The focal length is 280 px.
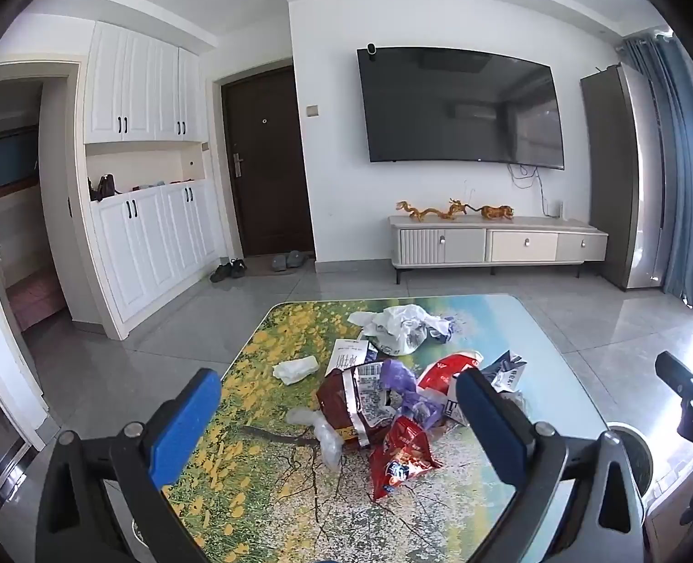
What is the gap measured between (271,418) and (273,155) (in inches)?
104.92

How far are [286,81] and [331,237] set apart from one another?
1.677 m

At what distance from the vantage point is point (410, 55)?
1.459m

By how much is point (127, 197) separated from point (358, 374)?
6.698 ft

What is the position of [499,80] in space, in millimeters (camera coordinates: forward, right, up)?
(1417, 1123, 1466)

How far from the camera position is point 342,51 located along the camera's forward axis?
1.558m

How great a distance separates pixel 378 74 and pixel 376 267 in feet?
4.728

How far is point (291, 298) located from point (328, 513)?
5.472ft

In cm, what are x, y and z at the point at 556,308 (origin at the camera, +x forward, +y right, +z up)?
(132.1, 124.5, -15.0)

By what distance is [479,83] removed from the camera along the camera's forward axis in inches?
57.54

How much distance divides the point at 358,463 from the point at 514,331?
37.3cm

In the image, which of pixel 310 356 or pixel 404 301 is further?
pixel 404 301

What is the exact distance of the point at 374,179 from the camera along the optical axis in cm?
189.3

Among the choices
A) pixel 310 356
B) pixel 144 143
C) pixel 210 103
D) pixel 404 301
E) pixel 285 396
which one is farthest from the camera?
pixel 210 103

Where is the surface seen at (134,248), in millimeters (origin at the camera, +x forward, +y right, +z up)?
(1566, -1497, 241)

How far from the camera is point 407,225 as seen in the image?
1714mm

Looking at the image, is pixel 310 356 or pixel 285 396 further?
pixel 310 356

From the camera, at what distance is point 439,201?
1871 mm

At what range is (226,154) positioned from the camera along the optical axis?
2540mm

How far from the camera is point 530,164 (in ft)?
5.351

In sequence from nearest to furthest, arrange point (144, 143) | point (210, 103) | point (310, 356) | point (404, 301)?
point (310, 356) < point (404, 301) < point (144, 143) < point (210, 103)

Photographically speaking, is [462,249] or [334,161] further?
[334,161]

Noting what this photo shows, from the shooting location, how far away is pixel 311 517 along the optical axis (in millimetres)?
201
